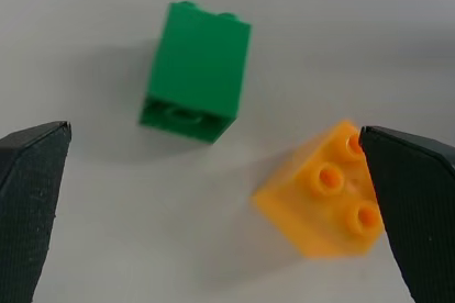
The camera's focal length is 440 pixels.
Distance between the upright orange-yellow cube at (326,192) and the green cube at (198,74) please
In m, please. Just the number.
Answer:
0.056
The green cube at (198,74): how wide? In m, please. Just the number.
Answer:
0.031
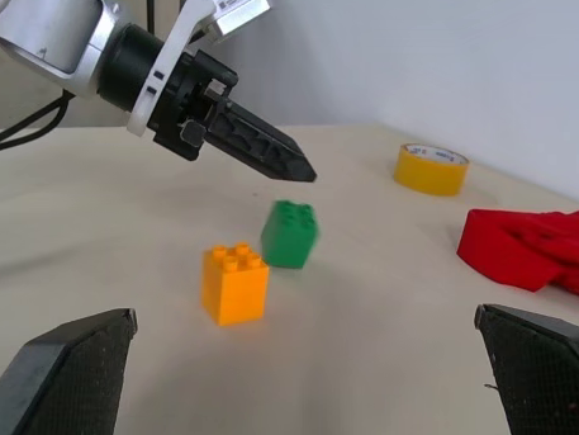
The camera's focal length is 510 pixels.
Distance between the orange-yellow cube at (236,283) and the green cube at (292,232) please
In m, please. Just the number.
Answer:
0.059
